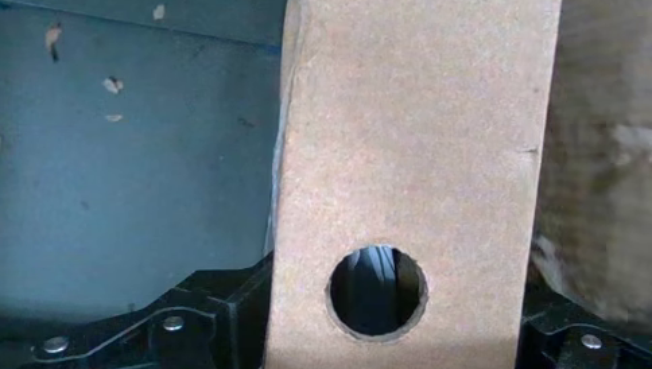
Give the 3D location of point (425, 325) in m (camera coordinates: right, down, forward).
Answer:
(0.020, 0.028, 0.115)

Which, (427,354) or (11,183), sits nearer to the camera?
(427,354)

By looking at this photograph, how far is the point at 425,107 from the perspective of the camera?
112mm

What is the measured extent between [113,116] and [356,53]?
9.41 inches

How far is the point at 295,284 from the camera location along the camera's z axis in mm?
114

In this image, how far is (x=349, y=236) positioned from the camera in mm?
114

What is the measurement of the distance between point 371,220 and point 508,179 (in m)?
0.027

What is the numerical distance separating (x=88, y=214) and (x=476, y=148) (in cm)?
26.5

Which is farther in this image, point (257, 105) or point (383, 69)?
point (257, 105)

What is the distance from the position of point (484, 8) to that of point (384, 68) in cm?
2.1

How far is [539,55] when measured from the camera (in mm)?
112

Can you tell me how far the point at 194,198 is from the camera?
32.9 centimetres

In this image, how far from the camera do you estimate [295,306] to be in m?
0.114

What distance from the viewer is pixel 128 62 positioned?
0.316 m

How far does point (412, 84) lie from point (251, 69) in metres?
0.224

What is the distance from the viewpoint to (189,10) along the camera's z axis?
0.308 metres

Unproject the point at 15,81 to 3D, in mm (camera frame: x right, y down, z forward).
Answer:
(-163, -54, 311)

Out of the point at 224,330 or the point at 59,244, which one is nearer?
the point at 224,330

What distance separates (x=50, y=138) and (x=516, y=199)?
276 millimetres

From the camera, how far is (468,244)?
0.114m

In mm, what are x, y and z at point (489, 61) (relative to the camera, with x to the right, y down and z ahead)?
(30, -23, 112)
